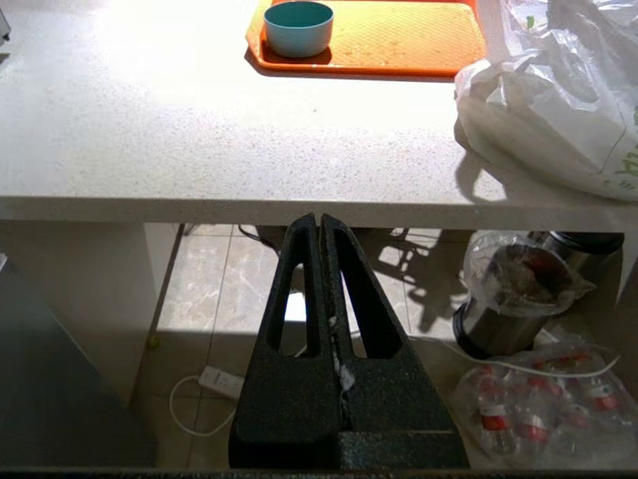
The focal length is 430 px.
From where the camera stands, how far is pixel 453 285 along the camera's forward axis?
4.729 ft

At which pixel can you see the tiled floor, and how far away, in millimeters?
(207, 287), 1368 millimeters

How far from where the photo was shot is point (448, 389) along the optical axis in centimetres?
119.5

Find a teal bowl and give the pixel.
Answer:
[298, 28]

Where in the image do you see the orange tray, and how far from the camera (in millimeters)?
(407, 44), 741 millimeters

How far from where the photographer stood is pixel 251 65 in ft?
2.207

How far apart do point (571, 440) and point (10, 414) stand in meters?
1.196

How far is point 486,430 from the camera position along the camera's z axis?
43.47 inches

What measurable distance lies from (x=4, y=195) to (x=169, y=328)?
2.850 feet

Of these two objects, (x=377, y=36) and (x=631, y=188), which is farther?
(x=377, y=36)

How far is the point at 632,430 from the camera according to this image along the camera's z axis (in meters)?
1.095

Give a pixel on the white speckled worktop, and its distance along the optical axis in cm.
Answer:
(174, 132), 54.9 cm

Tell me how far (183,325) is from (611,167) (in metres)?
1.133

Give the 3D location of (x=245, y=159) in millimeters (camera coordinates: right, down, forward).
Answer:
(-92, -98, 522)

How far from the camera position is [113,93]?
60.0 centimetres

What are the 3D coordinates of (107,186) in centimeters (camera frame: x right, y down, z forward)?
(-24.6, -6.1, 47.5)

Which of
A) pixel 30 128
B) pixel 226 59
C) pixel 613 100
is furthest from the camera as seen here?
pixel 226 59

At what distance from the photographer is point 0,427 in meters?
0.447

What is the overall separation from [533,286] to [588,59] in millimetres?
751

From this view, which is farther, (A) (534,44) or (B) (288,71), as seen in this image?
(B) (288,71)

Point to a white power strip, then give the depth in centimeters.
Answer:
[220,381], 115.2 centimeters

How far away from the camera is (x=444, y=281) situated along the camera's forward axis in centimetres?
145.9
